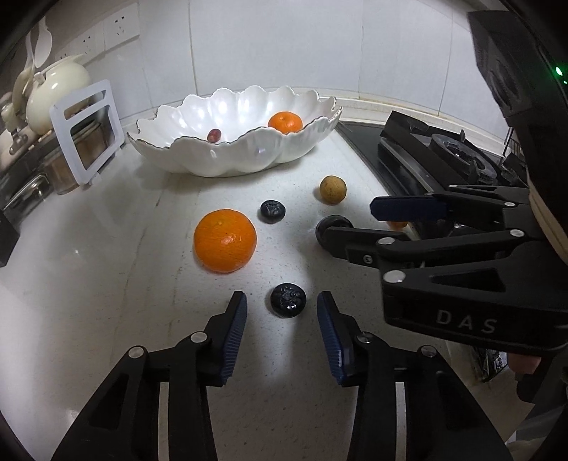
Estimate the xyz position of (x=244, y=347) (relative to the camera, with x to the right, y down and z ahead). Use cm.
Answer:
(-2.2, 6.5, 12.0)

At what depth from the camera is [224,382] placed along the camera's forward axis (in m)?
0.06

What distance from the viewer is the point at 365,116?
1.333 ft

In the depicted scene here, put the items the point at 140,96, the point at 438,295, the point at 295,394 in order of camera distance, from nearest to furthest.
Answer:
1. the point at 438,295
2. the point at 295,394
3. the point at 140,96

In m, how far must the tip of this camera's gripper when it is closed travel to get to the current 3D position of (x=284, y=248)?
0.05

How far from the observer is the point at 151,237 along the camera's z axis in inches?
7.10

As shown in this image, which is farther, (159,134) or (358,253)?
(159,134)

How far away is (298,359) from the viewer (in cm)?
11.5

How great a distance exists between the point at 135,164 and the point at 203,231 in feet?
0.90

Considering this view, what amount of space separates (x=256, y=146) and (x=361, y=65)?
1.235ft

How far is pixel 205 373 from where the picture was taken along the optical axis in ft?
0.20

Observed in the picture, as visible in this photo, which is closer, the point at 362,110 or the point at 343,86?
the point at 343,86

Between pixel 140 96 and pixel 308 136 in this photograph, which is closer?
pixel 308 136

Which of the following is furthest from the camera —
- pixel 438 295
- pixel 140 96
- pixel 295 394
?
pixel 140 96

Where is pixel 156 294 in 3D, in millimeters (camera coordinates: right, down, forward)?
(-94, 40, 142)

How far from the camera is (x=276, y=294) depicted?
13.0 cm

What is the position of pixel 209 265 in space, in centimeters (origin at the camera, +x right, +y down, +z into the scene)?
(-4.8, 1.6, 14.1)

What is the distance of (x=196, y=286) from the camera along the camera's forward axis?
0.15 metres

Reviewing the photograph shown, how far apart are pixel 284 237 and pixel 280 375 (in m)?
0.11

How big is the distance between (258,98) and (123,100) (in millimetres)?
308

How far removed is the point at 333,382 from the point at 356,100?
0.49 meters

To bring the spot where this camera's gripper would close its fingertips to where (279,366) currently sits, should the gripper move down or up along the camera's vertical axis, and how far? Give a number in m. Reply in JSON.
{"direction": "down", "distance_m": 0.039}

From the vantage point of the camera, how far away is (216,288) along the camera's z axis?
0.483 feet

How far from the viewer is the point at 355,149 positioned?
0.952 feet

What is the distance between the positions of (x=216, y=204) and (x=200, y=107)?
24.4cm

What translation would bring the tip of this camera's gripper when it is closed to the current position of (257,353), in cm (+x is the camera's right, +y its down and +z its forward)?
(-1.4, 3.2, -1.3)

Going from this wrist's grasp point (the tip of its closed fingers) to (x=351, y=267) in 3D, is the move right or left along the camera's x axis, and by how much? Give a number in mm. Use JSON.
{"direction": "right", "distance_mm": 53}
